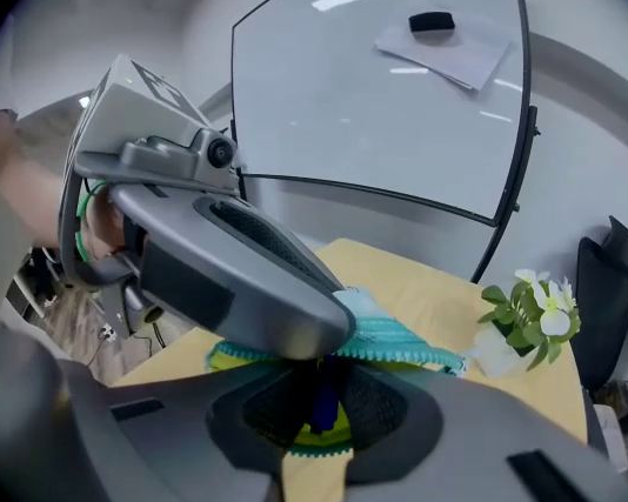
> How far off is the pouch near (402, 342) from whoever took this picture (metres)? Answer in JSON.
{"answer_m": 0.065}
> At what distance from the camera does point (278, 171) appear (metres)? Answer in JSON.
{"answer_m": 0.777}
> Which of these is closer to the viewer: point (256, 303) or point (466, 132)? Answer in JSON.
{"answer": "point (256, 303)"}
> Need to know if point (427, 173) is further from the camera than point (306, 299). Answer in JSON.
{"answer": true}
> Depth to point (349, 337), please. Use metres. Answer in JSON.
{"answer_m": 0.072}
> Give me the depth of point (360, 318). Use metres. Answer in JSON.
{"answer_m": 0.075}
